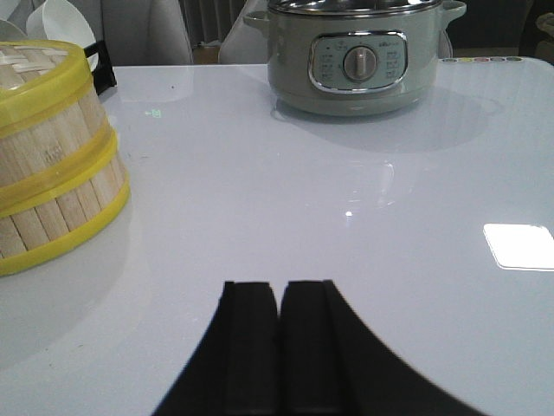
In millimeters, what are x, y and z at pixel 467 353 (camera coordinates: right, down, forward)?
(124, 100, 277)

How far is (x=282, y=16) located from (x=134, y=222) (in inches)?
12.67

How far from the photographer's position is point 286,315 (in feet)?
0.338

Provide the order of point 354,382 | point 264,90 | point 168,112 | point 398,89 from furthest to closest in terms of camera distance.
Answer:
point 264,90 → point 168,112 → point 398,89 → point 354,382

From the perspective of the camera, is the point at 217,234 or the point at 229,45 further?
the point at 229,45

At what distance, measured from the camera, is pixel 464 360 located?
27.3 cm

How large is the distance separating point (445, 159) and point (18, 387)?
447mm

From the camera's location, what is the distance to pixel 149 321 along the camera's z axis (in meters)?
0.314

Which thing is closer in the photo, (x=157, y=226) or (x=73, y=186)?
(x=73, y=186)

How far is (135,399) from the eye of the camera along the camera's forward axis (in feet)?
0.863

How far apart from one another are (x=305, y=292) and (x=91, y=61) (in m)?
0.727

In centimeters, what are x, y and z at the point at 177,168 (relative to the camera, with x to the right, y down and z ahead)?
(-11.5, -3.5, 50.5)

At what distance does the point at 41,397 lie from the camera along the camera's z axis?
26.8 centimetres

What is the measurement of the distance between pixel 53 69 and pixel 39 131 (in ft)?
0.185

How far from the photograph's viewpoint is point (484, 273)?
332 millimetres

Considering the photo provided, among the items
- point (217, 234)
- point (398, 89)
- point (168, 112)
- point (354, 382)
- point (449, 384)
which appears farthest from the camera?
point (168, 112)

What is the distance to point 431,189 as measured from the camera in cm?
42.9

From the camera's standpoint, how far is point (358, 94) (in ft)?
1.777

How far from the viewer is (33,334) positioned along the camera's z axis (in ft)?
1.017

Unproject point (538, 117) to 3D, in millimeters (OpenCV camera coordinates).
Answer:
(351, -107, 571)

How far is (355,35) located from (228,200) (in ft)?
0.824

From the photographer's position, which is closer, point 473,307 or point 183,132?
point 473,307

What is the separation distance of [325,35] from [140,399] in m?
0.434
